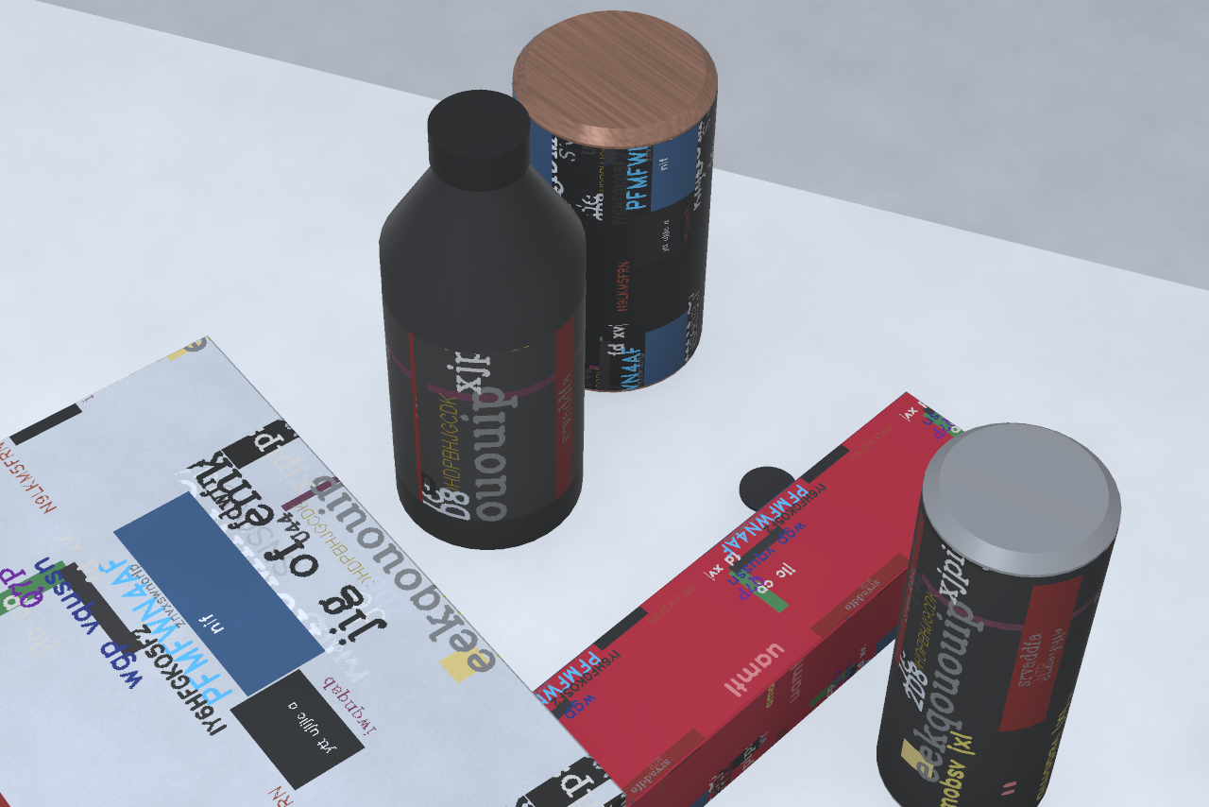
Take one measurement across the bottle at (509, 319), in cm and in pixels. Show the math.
Physical size ≈ 6.2 cm
Opposite edges: (383, 319), (585, 319)
Size in pixels = 585 − 383 = 202 px
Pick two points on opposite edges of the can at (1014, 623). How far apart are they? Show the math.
Physical size ≈ 5.2 cm
Opposite edges: (901, 604), (1088, 637)
Size in pixels = √((1088 − 901)² + (637 − 604)²) = 190 px
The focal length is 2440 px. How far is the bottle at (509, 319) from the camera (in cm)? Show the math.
Depth = focal length × physical size ÷ size in pixels = 2440 × 6.2 ÷ 202 = 74.9 cm
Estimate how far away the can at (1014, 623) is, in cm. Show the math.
Depth = focal length × physical size ÷ size in pixels = 2440 × 5.2 ÷ 190 = 66.8 cm
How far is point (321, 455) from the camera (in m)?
0.829
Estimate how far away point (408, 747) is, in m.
0.679
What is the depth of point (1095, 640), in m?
0.782
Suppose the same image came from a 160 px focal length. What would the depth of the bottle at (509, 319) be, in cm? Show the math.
Depth = focal length × physical size ÷ size in pixels = 160 × 6.2 ÷ 202 = 4.9 cm
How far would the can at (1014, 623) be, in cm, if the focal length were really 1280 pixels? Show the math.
Depth = focal length × physical size ÷ size in pixels = 1280 × 5.2 ÷ 190 = 35.0 cm
